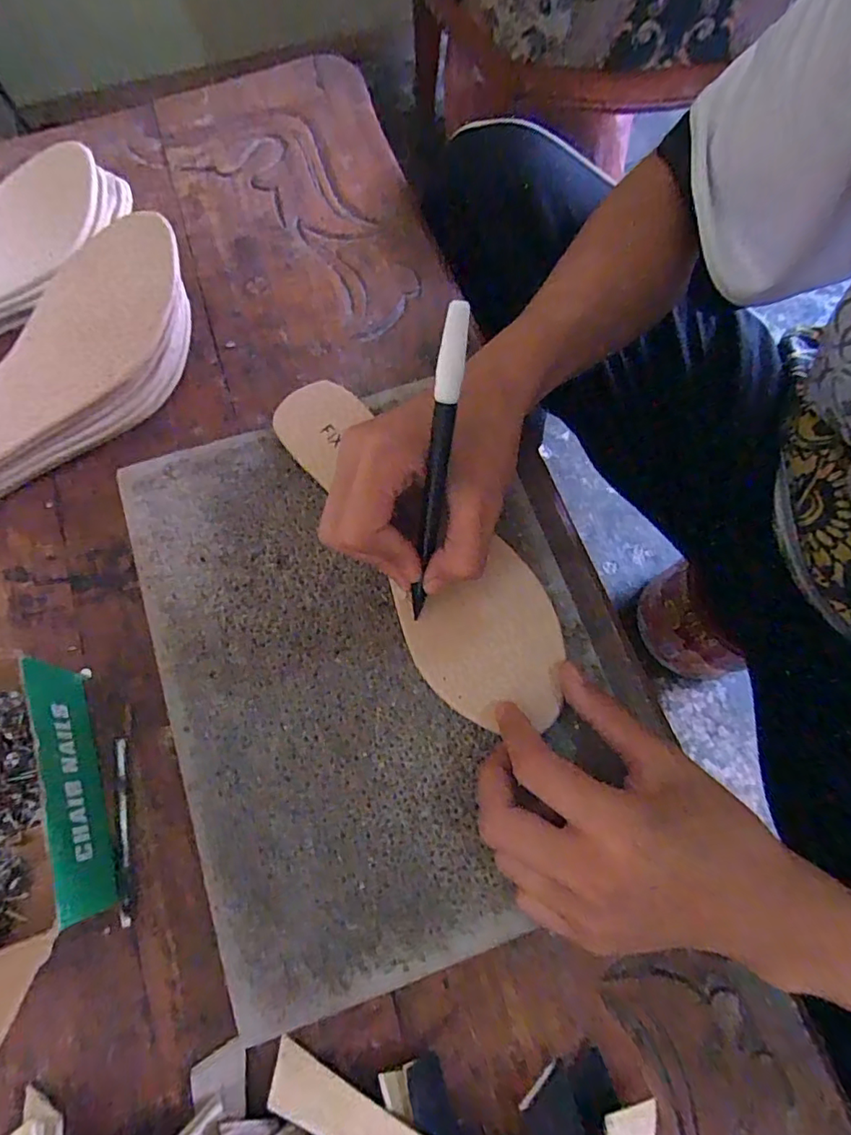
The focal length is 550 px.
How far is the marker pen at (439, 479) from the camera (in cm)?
24.9
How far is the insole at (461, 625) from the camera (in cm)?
30.4
